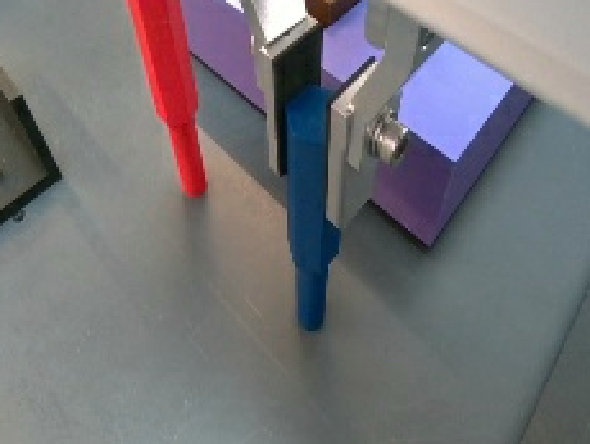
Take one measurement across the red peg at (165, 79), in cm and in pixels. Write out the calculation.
Real size ≈ 2.2 cm
Edge pixels: (149, 83), (194, 74)
Size in pixels = sqrt((194 - 149)^2 + (83 - 74)^2) = 46 px
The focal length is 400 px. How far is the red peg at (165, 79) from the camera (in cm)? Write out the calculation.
Depth = focal length * real size / size in pixels = 400 * 2.2 / 46 = 19.1 cm
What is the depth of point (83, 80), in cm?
30.3
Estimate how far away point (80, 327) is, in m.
0.21
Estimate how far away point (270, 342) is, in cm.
20.5
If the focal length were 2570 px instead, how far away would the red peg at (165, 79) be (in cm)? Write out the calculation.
Depth = focal length * real size / size in pixels = 2570 * 2.2 / 46 = 122.9 cm
